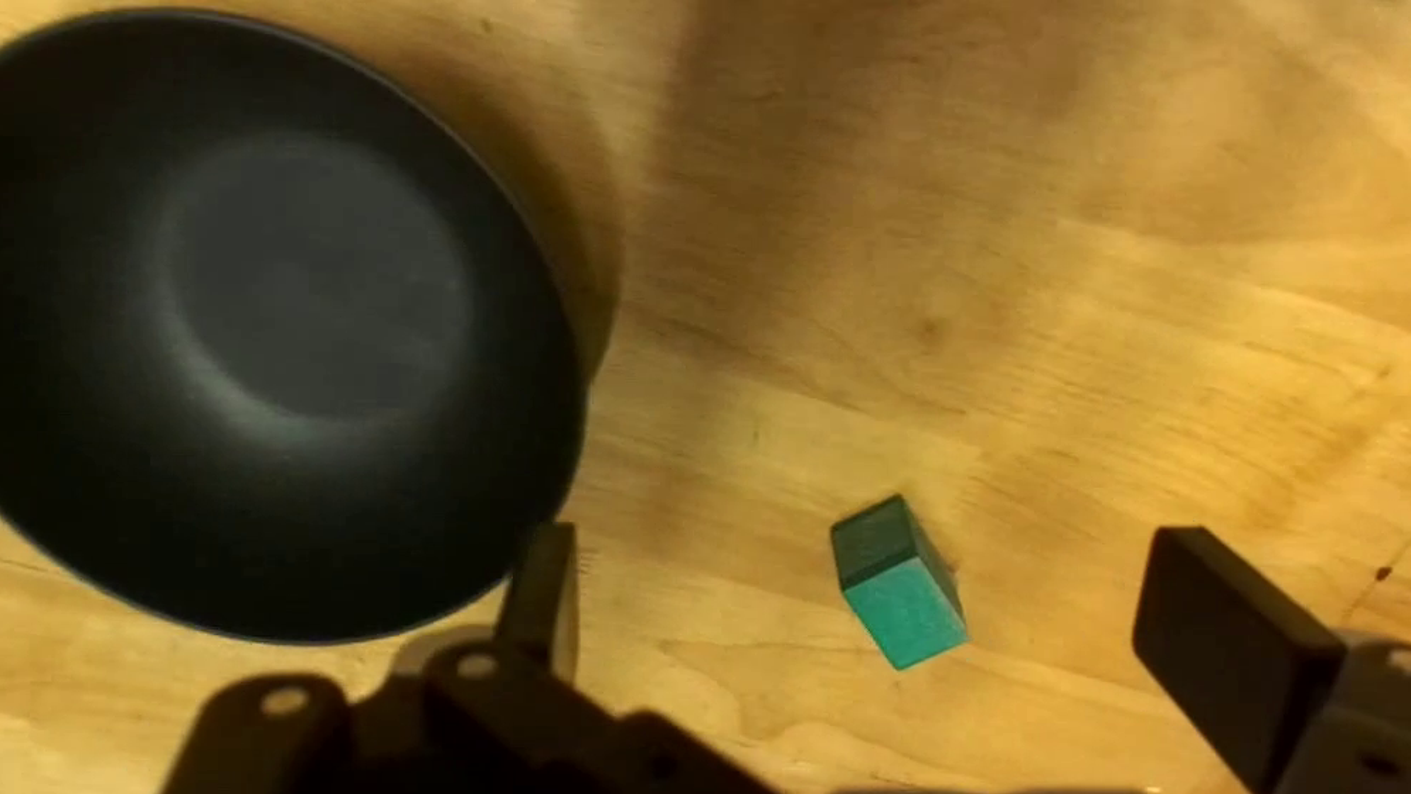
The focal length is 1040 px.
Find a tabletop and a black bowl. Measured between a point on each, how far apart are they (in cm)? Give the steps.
Tabletop: at (1112, 353), depth ≈ 31.4 cm
Black bowl: at (319, 285), depth ≈ 31.0 cm
Offset across the image ≈ 23.9 cm
Depth offset = 31.4 - 31.0 = 0.4 cm
Distance = sqrt(offset across the image^2 + depth offset^2) = sqrt(23.9^2 + 0.4^2) = 23.9 cm
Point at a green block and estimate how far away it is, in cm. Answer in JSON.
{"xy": [903, 589], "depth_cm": 31.5}
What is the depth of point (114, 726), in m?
0.406
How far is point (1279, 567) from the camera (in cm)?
34.9
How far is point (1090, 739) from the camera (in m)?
0.390
